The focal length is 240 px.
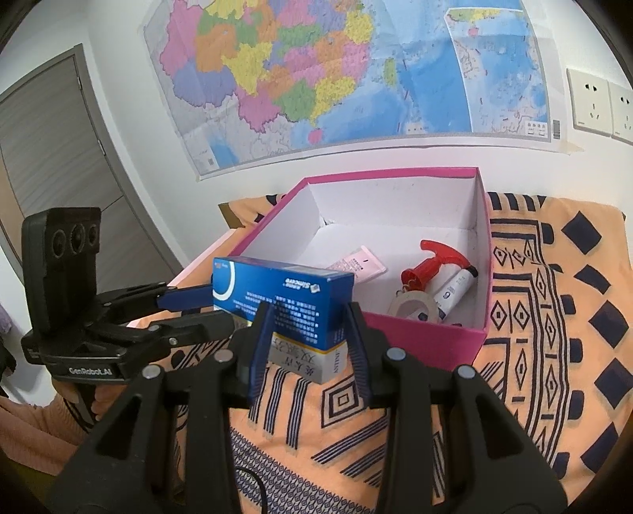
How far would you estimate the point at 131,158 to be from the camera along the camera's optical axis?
3.471 feet

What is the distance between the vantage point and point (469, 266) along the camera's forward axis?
0.24 meters

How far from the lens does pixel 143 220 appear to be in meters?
1.21

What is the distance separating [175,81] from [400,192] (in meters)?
0.67

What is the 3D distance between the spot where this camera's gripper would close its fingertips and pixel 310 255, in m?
0.29

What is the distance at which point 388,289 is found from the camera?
29.8cm

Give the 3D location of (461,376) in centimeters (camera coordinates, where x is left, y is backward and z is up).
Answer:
(-5.1, -6.0, -4.2)

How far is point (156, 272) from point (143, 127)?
2.934 ft

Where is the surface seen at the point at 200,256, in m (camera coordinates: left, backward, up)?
(0.269, -0.578, -0.020)

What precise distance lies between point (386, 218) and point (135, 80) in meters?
1.03

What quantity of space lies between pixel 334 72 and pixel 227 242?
0.45 metres

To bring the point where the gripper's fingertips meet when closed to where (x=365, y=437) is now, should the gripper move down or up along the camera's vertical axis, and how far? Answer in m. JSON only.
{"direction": "down", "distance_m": 0.137}

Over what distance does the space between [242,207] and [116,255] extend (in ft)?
3.44

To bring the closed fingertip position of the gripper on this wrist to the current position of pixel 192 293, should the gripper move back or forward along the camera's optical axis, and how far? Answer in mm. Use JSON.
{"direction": "forward", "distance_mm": 49}

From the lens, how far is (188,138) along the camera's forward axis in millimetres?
640

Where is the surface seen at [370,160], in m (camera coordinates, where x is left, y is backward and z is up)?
(-0.109, -0.390, 0.151)

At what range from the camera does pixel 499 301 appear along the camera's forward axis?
21.8 centimetres

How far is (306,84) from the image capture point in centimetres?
35.2

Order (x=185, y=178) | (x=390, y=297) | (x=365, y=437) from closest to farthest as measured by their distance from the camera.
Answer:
(x=365, y=437) → (x=390, y=297) → (x=185, y=178)

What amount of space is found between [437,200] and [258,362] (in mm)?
334

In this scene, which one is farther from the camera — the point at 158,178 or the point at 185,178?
the point at 158,178

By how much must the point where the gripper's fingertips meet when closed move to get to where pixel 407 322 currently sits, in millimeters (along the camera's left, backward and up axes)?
(-66, -19, -13)

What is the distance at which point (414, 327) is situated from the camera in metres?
0.15

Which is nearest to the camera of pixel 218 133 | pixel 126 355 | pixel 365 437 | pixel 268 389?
pixel 126 355

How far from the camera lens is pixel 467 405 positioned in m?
0.05

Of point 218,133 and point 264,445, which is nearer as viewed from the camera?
point 264,445

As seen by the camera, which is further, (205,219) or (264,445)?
(205,219)
